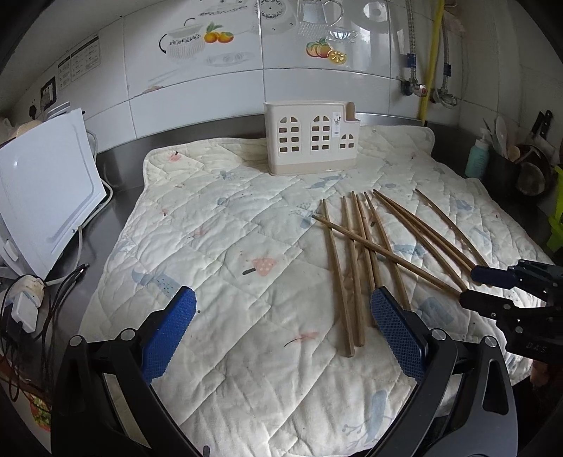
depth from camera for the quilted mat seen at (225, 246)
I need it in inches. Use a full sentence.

The quilted mat seen at (225, 246) has a depth from the camera of 10.2 inches.

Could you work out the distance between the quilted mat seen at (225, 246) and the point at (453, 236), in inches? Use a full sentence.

The quilted mat seen at (225, 246) and the point at (453, 236) are 12.7 inches apart.

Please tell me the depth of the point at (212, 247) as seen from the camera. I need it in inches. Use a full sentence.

As far as I can tell, the point at (212, 247) is 10.1 inches from the camera.

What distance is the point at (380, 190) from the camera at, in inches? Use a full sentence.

From where the picture was taken, the point at (380, 190) is about 14.2 inches away.

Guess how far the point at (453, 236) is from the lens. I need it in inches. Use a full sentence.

Along the camera's viewing axis, the point at (453, 236) is 9.8 inches out.

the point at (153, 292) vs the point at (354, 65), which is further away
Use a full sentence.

Of the point at (153, 292) and the point at (354, 65), the one farther from the camera is the point at (354, 65).

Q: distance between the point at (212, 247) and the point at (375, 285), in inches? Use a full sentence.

The point at (212, 247) and the point at (375, 285) are 7.6 inches apart.

